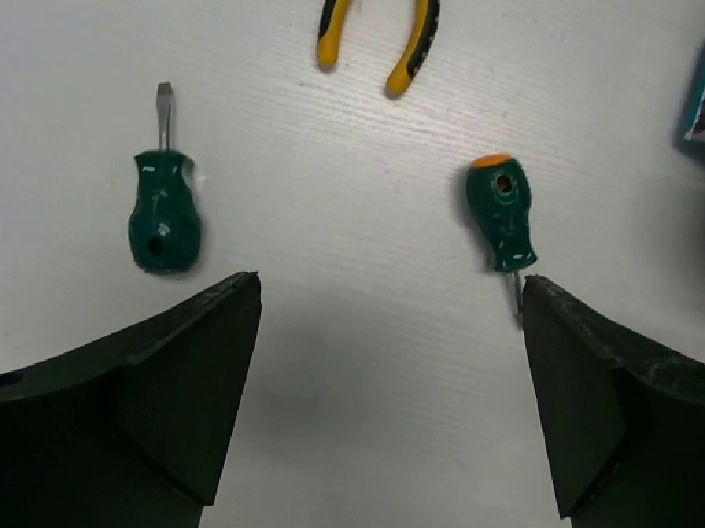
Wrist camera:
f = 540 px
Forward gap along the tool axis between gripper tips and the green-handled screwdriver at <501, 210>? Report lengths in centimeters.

9.7

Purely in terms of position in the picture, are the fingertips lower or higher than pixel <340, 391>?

higher

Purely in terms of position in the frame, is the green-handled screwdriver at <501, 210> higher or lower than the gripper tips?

higher

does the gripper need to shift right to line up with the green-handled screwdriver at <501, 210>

yes

